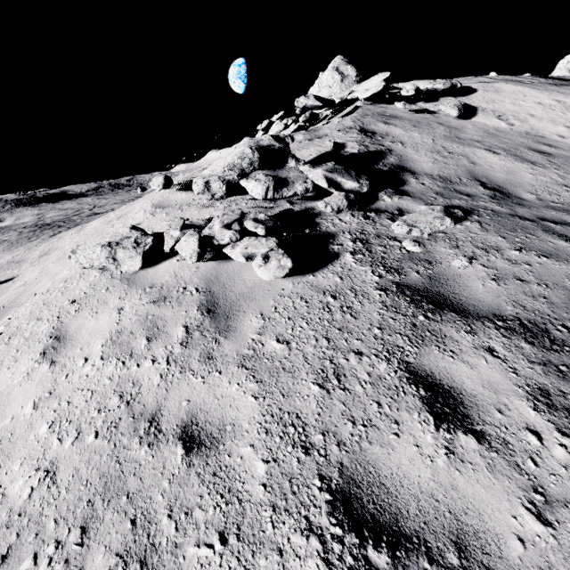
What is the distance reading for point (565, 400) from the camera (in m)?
2.22

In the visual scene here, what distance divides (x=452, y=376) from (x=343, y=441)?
3.69 feet

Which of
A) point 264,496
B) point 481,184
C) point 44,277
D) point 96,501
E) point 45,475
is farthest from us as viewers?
point 481,184

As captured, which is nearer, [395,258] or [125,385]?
[125,385]

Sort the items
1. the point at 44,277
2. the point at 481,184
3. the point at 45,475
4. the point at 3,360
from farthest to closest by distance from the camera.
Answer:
the point at 481,184
the point at 44,277
the point at 3,360
the point at 45,475

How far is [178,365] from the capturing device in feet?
9.36

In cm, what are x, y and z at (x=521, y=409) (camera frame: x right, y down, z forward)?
(183, 96, 220)

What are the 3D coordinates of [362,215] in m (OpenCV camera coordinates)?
(1.30, -1.15, 4.75)

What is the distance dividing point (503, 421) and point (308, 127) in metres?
15.2

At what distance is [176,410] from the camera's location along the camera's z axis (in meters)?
2.50

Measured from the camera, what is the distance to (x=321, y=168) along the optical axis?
5.07 m

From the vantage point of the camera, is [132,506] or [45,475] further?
[45,475]

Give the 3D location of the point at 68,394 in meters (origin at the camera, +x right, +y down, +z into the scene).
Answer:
(-2.15, 1.09, 2.82)

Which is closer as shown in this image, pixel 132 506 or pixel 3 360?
pixel 132 506

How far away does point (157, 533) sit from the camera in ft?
6.17

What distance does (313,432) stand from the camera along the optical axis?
221 centimetres

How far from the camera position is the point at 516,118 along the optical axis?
949 centimetres

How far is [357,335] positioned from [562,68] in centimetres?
3057

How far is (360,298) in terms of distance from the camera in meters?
3.27

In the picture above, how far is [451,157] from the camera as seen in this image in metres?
6.66

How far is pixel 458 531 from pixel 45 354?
164 inches

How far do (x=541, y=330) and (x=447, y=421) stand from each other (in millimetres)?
1463

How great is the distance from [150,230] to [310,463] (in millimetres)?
4685
